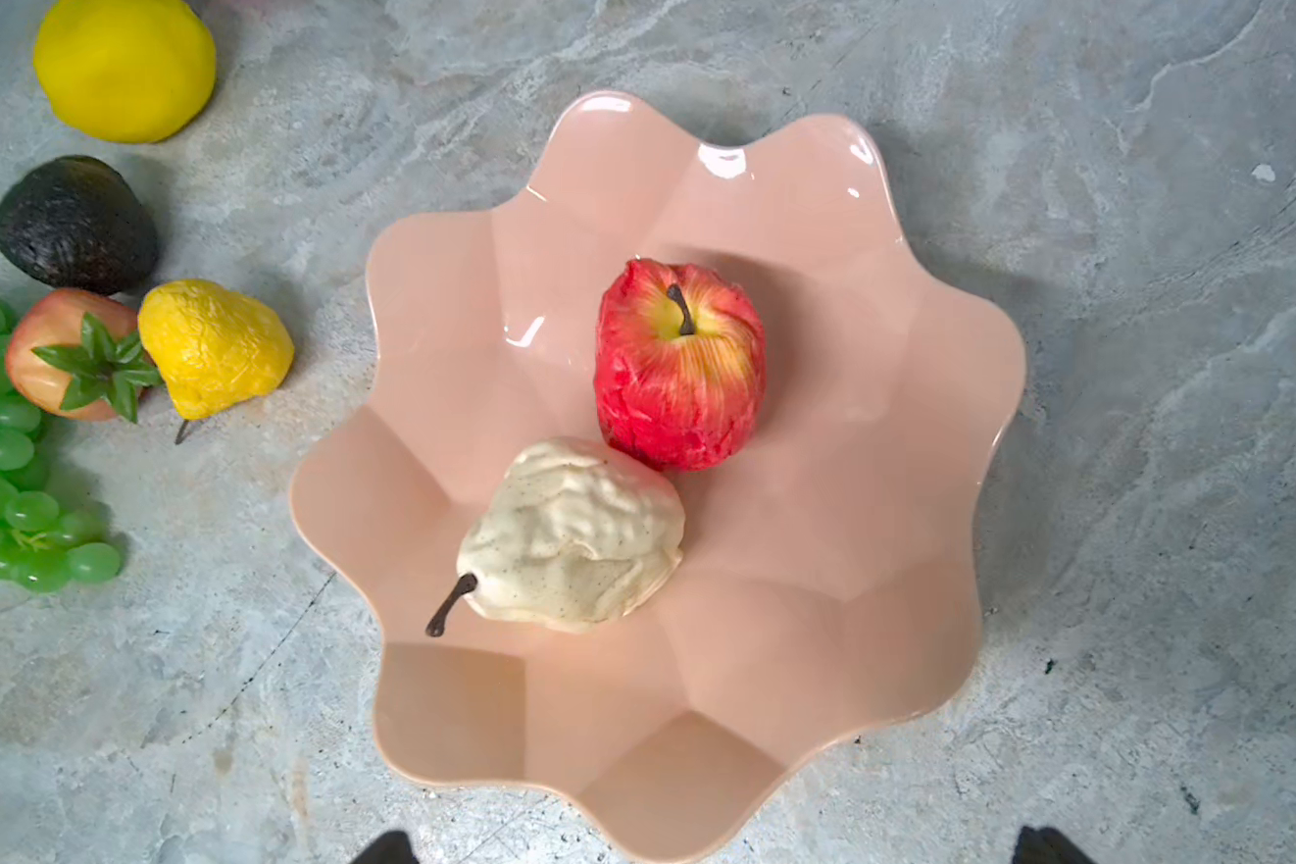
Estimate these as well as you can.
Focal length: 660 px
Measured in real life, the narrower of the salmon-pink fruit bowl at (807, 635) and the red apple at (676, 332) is the red apple.
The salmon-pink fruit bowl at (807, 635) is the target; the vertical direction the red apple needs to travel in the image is down.
